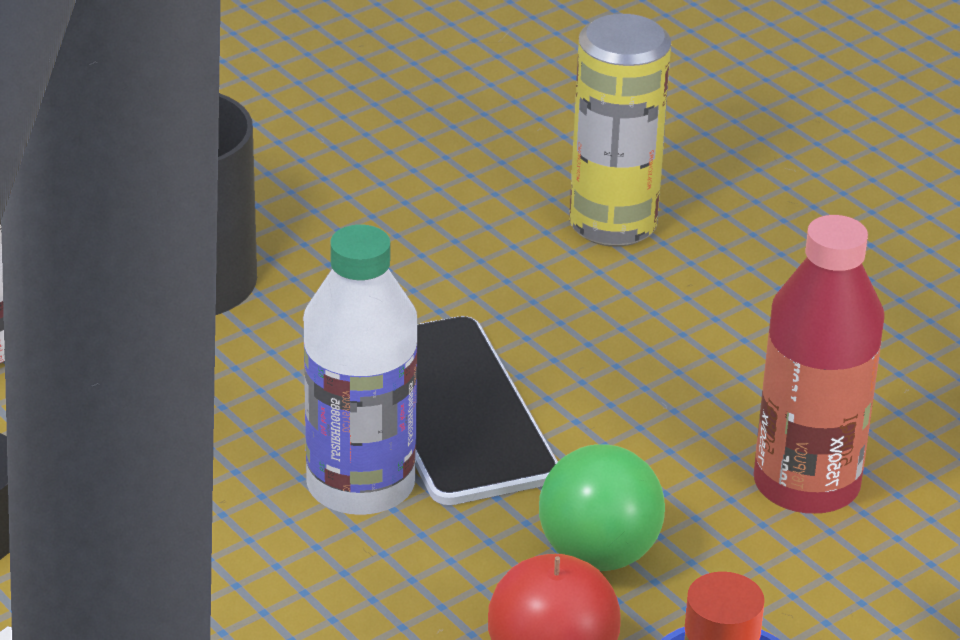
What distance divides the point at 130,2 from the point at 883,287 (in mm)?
813

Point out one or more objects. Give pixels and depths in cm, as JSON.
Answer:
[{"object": "can", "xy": [619, 129], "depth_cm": 162.3}, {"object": "bottle", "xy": [820, 374], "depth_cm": 143.3}]

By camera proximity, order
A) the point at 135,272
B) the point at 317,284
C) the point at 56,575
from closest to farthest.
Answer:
the point at 135,272 → the point at 56,575 → the point at 317,284

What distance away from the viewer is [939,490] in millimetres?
1507

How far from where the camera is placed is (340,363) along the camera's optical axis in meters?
1.421

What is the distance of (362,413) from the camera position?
143.9 cm

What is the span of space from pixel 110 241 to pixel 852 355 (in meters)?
0.563

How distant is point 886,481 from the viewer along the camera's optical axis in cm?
151.2

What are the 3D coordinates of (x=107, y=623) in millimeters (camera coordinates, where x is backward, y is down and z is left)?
(-1042, 112, 138)

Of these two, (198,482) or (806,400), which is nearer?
(198,482)

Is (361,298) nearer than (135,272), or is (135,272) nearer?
(135,272)

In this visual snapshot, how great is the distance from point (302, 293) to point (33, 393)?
2.080 ft

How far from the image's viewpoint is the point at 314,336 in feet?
4.669

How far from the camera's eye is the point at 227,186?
1569 mm

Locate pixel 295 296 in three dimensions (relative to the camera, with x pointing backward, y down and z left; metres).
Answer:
(-1.631, -0.014, 0.107)

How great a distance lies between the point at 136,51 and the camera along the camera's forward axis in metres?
0.933

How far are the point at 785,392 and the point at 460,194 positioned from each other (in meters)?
0.337

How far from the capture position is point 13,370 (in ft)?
3.316
